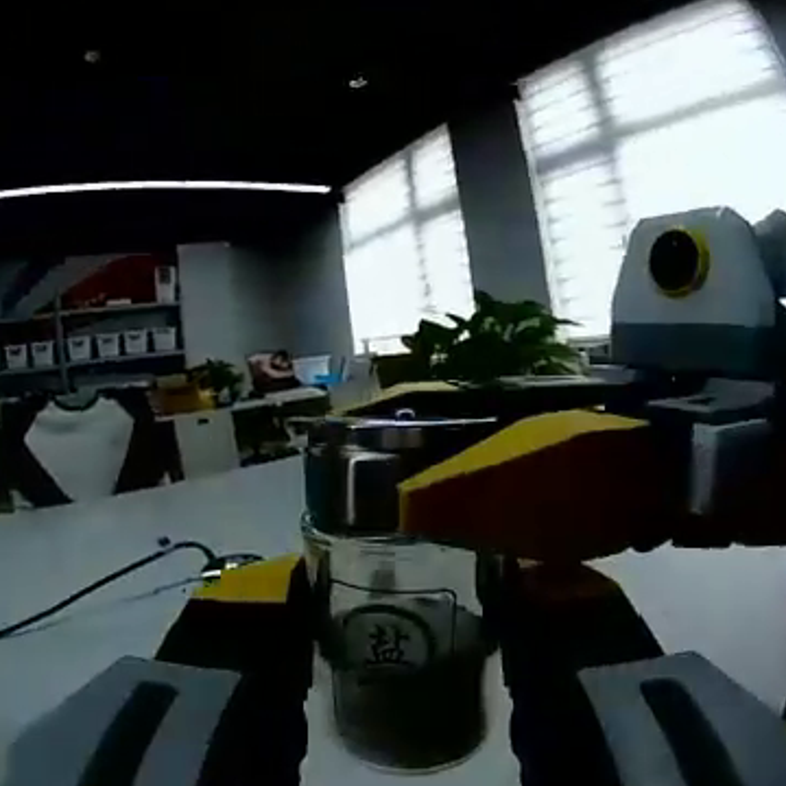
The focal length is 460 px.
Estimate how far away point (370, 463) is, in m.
0.09
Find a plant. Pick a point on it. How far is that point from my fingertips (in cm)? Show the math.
Where the fingertips would meet: pixel (400, 534), depth ≈ 12.4 cm
Plant: pixel (509, 337), depth ≈ 96.8 cm
Forward = object depth − fingertip depth = 96.8 − 12.4 = 84.4 cm
Right of the fingertips ≈ 21.7 cm
Down from the fingertips ≈ -9.3 cm
Distance = √(forward² + right² + down²) = √(84.4² + 21.7² + (-9.3)²) = 87.6 cm
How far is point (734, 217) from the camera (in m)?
0.13
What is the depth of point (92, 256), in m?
4.29
